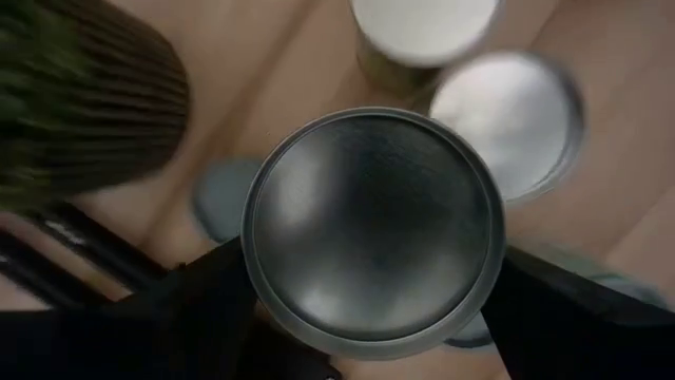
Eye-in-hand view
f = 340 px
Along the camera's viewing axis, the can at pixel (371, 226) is 8.9 cm out.
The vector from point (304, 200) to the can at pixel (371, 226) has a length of 1.9 cm.
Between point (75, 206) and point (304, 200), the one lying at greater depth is point (75, 206).
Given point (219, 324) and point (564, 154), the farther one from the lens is point (564, 154).
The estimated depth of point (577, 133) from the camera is 15.7 cm.
